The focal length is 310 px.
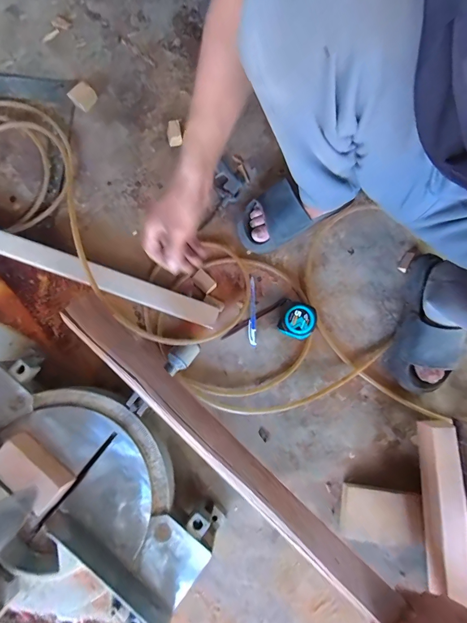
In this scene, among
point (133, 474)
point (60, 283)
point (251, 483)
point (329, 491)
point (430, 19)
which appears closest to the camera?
point (430, 19)

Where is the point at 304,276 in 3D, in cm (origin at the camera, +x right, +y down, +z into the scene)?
(13.5, -6.7, 59.5)

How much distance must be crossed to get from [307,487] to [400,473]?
0.161 m

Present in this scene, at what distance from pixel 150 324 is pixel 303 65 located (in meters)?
0.451

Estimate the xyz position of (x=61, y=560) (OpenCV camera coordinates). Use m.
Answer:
(-0.237, 0.343, 0.431)

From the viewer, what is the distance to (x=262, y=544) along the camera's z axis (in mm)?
521

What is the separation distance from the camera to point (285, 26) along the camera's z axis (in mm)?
205

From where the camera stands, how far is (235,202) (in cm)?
62.2

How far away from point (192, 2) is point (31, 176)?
1.774 feet

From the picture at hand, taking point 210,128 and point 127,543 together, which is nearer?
point 210,128

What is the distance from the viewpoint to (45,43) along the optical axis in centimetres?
67.4

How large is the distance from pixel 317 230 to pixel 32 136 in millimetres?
619

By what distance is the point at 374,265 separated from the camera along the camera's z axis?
60.8cm

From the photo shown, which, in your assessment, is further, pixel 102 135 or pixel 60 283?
pixel 102 135

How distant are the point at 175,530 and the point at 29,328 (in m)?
0.430

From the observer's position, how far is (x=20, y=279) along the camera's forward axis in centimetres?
60.1

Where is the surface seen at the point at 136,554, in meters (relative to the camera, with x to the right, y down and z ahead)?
(-0.138, 0.345, 0.444)

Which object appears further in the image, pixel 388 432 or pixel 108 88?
pixel 108 88

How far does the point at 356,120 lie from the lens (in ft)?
0.840

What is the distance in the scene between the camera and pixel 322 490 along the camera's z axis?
20.98 inches

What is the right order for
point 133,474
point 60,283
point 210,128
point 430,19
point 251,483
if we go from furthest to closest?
point 60,283
point 133,474
point 251,483
point 210,128
point 430,19

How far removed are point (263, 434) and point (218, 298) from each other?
258 millimetres

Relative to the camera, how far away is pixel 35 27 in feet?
2.298
